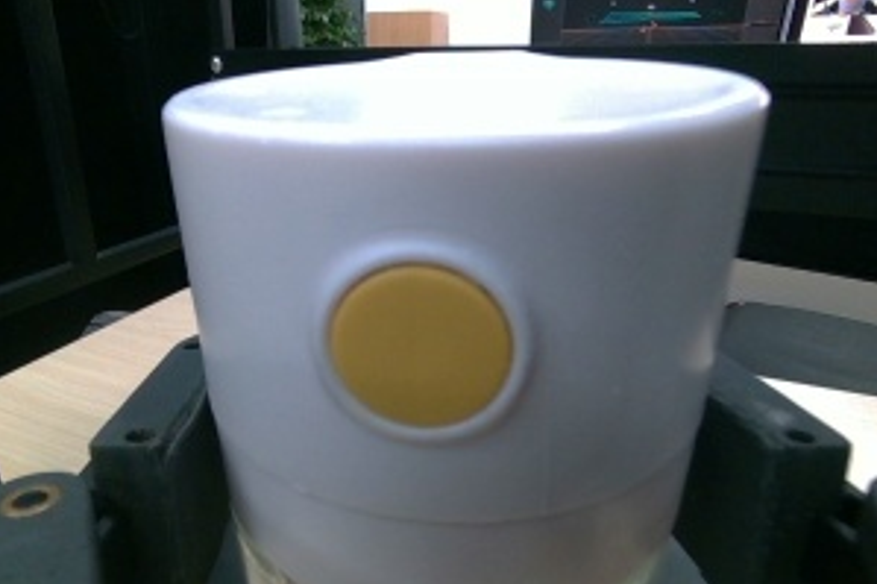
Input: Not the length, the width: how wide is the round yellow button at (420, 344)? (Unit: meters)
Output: 0.015 meters
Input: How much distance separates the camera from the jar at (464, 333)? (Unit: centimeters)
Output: 5.3 centimeters
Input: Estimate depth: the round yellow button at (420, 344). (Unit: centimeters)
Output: 5.3 centimeters
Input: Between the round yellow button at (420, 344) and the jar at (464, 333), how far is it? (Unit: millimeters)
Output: 4 millimeters
